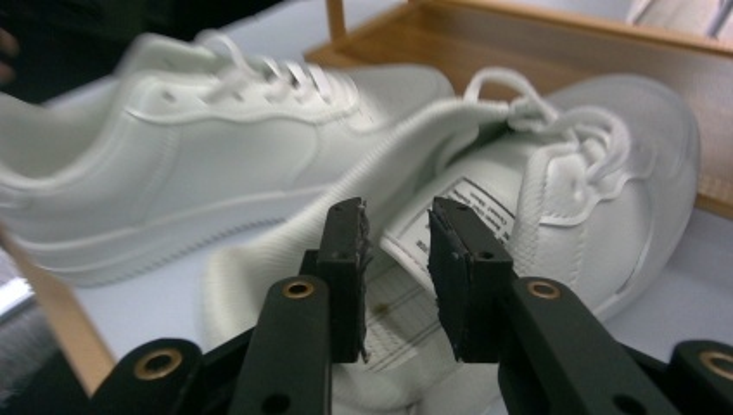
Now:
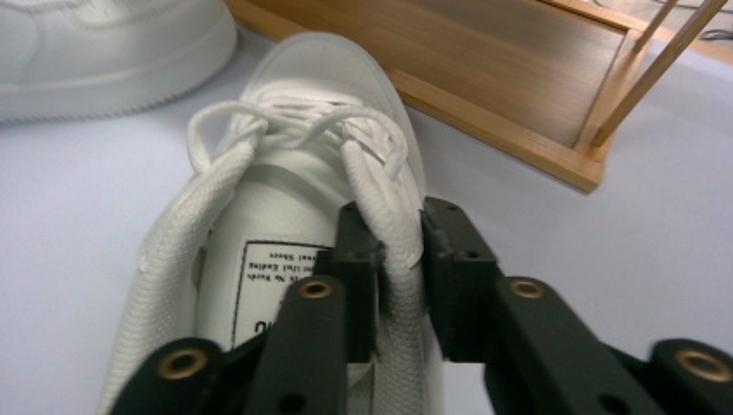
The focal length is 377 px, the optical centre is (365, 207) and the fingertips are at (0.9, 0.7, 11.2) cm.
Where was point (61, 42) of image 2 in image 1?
[333, 149]
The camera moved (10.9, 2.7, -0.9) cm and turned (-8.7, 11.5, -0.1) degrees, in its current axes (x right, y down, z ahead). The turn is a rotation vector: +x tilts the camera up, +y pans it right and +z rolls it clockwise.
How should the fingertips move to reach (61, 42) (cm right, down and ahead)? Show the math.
Same point in image 1: (333, 149)
Lens distortion: small
Without the rotation = (333, 149) rotated by (8.7, -11.5, 0.1) degrees = (252, 85)
Parallax in x = 252 - 61 = 191 px
Pixels from centre = 252 - 365 = -113 px
Depth = (focal length * move right - pixels from centre * move ahead) / parallax = (377 * 10.9 - (-113) * (-0.9)) / 191 = (4109.3 - 101.7) / 191 = 4007.6 / 191 = 21.0 cm
Right of the camera: about -17.1 cm
Down from the camera: about -9.3 cm
From the fingertips = (right, down, depth) - fingertips = (-17.1, -9.3, 21.0) - (0.9, 0.7, 11.2) = (-18.0, -10.0, 9.8) cm
Between the fingers? no
